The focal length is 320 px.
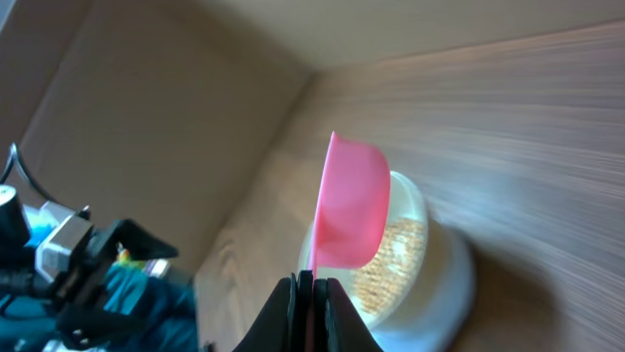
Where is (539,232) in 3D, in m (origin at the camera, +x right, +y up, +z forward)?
(0.203, -0.050, 0.287)

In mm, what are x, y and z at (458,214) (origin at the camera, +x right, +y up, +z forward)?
(165, -43, 364)

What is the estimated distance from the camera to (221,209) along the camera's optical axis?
1.06m

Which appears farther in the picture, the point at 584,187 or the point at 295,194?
the point at 295,194

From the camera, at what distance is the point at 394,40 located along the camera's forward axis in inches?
22.99

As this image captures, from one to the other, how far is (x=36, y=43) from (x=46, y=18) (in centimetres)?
6.9

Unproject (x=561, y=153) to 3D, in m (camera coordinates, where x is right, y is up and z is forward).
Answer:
(0.235, 0.021, 0.302)

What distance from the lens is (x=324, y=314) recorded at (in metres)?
0.08

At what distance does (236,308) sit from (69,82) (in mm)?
756

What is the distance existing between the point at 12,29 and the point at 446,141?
1062 mm

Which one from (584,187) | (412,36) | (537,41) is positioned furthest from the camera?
(412,36)

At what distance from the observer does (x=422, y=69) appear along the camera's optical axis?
55.3 cm

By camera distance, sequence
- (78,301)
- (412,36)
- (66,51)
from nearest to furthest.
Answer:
1. (78,301)
2. (412,36)
3. (66,51)

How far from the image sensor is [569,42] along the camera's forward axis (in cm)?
34.8

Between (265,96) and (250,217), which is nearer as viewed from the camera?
(250,217)

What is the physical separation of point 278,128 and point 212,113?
0.703ft

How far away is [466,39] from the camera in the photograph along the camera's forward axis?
47.1 cm

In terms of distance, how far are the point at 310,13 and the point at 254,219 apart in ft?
1.71

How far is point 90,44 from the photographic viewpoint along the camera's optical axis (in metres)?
0.86

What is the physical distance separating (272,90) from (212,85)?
0.612ft

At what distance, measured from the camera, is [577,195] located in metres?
0.28

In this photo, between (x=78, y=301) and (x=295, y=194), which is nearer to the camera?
(x=78, y=301)

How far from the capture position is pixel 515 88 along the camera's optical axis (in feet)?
1.24
